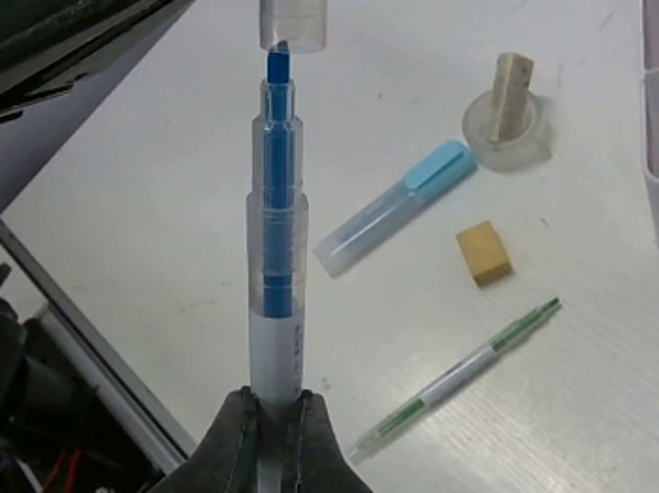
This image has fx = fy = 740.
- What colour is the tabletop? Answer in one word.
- White
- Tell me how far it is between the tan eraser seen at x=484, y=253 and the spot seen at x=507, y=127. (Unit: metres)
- Best guess: 0.082m.
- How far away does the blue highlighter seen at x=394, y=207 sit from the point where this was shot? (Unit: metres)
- 0.476m or so.
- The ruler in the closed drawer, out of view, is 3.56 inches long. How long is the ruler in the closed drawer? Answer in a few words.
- 3.56 inches
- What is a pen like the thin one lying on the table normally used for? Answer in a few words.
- Writing or marking
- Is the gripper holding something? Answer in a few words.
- Yes, it is.
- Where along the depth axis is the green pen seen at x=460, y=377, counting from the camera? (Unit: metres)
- Roughly 0.406m.
